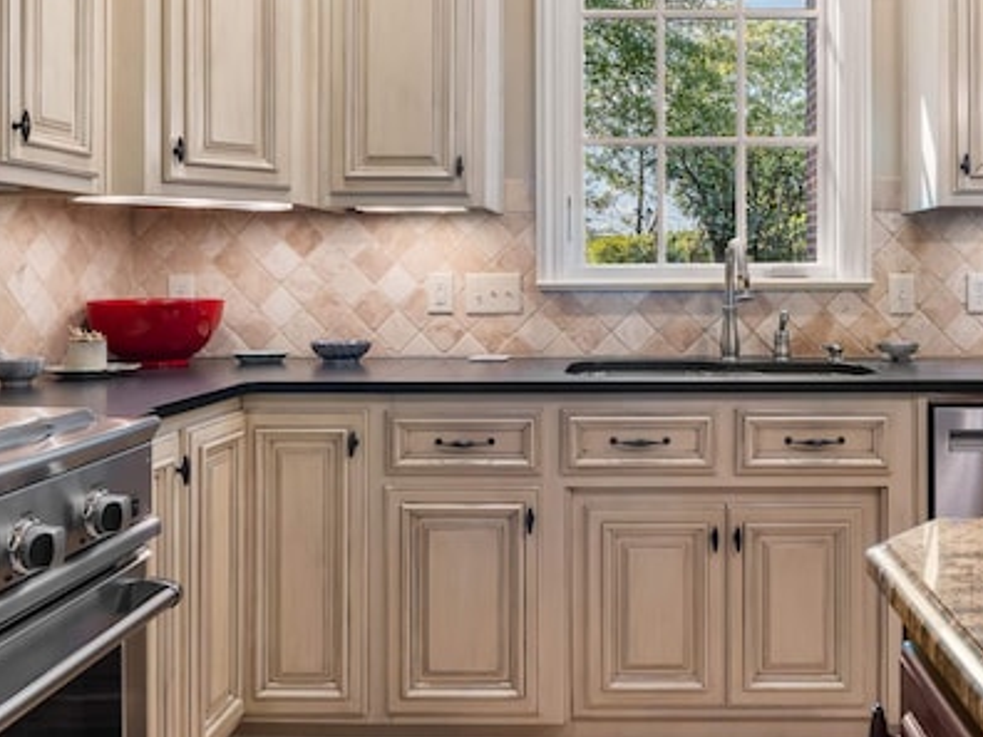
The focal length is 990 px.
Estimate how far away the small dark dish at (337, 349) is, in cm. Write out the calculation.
Edge pixels: (310, 347), (371, 346)
Physical size ~ 17.6 cm
Size in the image = sqrt((371 - 310)**2 + (347 - 346)**2) = 61 px
Distance = focal length * physical size / size in the image = 990 * 17.6 / 61 = 285.6 cm
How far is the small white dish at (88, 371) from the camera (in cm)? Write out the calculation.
Edge pixels: (48, 372), (140, 367)
Physical size ~ 23.4 cm
Size in the image = sqrt((140 - 48)**2 + (372 - 367)**2) = 92 px
Distance = focal length * physical size / size in the image = 990 * 23.4 / 92 = 251.8 cm
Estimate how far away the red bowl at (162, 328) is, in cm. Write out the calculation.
Edge pixels: (84, 316), (223, 316)
Physical size ~ 37.9 cm
Size in the image = 223 - 84 = 139 px
Distance = focal length * physical size / size in the image = 990 * 37.9 / 139 = 269.9 cm
